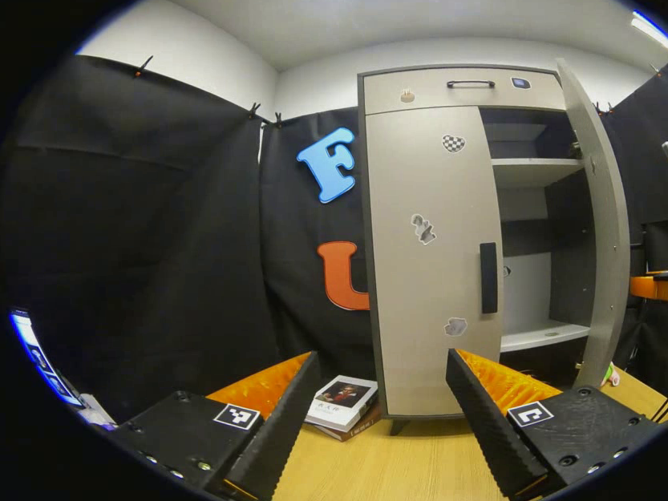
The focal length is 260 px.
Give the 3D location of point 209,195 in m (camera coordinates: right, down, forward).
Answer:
(-0.511, -0.240, 0.931)

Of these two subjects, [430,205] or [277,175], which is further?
[277,175]

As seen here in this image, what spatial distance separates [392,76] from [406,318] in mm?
479

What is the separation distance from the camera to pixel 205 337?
842 mm

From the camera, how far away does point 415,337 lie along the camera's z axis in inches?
14.48

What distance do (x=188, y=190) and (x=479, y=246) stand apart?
3.178 ft

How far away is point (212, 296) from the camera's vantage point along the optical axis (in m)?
0.90

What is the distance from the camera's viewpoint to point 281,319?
1119 millimetres

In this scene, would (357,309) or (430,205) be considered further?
(357,309)

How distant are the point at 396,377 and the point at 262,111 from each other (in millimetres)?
1429

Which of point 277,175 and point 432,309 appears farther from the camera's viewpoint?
point 277,175

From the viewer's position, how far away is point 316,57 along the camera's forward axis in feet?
5.12

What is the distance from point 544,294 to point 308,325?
910mm

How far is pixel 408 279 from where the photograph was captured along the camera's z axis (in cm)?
36.3

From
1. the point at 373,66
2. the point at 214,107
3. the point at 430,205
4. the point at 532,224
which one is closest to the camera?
the point at 430,205

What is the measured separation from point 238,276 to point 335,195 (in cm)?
54.8

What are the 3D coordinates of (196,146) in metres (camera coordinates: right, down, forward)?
(-0.587, -0.457, 0.857)

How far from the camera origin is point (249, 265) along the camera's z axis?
106.7 centimetres

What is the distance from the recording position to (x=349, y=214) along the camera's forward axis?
1.01 meters

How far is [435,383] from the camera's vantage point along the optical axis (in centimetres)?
36.4

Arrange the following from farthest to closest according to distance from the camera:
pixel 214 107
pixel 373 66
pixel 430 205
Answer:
pixel 373 66 > pixel 214 107 > pixel 430 205

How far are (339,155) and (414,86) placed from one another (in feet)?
2.28

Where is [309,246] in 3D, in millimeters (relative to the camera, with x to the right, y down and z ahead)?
(-102, -18, 1068)
